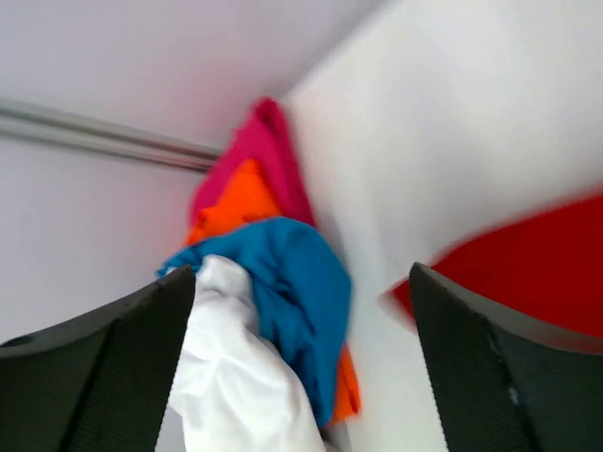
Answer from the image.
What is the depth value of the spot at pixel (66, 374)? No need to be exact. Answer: The camera is 3 inches from the spot at pixel (66, 374).
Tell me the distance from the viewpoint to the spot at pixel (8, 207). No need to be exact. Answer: 14 inches.
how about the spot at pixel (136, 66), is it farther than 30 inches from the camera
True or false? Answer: false
